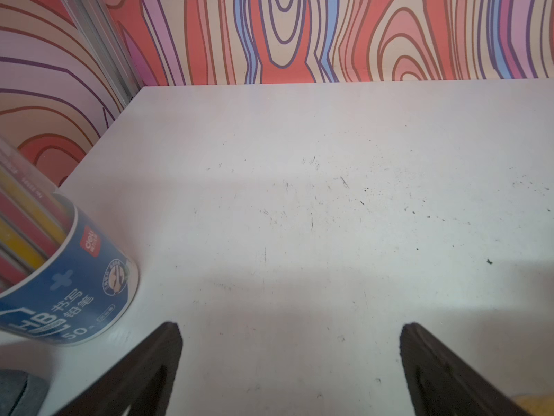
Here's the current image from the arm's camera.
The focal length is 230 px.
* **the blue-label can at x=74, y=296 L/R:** left
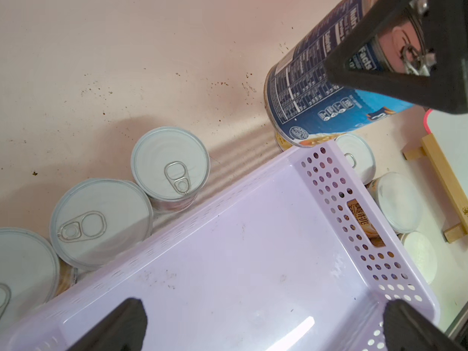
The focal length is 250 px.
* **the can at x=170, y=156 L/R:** left
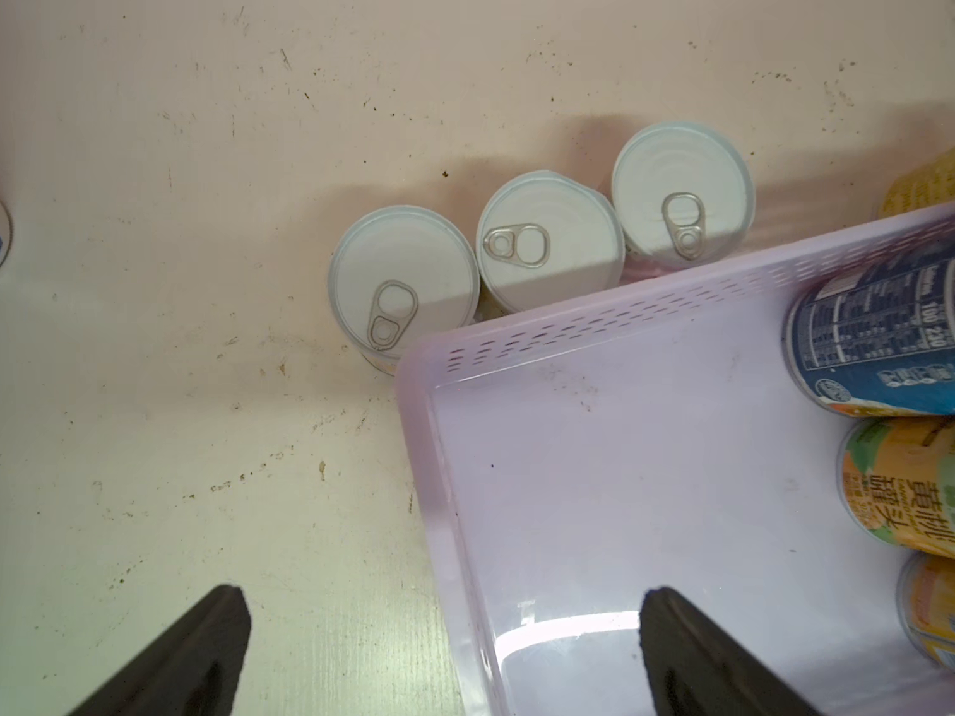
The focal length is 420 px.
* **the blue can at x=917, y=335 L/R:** right
